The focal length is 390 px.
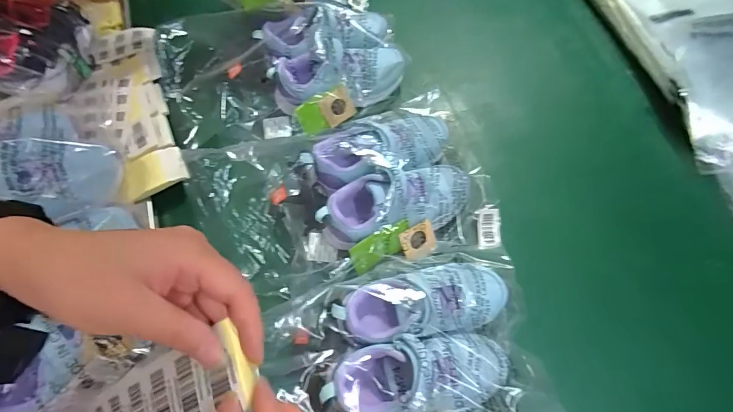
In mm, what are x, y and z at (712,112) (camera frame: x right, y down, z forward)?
(457, -124, 517)

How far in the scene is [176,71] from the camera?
1.755 feet

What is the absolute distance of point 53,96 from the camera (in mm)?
479

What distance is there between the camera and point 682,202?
1.665ft

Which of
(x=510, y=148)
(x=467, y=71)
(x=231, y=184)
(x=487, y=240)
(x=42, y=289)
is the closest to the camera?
(x=42, y=289)

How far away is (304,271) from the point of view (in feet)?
1.405

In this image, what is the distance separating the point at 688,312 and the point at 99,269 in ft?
2.093

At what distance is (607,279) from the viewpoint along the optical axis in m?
0.541

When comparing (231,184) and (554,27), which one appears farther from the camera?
(554,27)

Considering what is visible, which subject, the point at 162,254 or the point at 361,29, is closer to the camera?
the point at 162,254

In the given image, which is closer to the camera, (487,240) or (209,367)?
(209,367)

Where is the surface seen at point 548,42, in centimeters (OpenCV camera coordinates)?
(28.8, -25.9, 62.1)

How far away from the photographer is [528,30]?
0.626 metres

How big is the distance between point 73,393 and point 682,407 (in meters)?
0.681

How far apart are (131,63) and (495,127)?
1.724ft

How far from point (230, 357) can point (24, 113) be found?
17.09 inches

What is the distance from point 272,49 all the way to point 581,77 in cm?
46.0

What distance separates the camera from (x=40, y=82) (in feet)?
1.515

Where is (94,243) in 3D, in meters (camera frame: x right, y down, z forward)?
(-0.151, 0.021, 0.217)

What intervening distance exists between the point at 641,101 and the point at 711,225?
19.7 centimetres

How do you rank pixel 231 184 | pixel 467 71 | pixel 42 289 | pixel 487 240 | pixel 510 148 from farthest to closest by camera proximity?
1. pixel 467 71
2. pixel 510 148
3. pixel 487 240
4. pixel 231 184
5. pixel 42 289

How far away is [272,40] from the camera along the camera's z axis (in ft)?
1.764

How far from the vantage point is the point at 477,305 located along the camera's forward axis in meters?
0.413
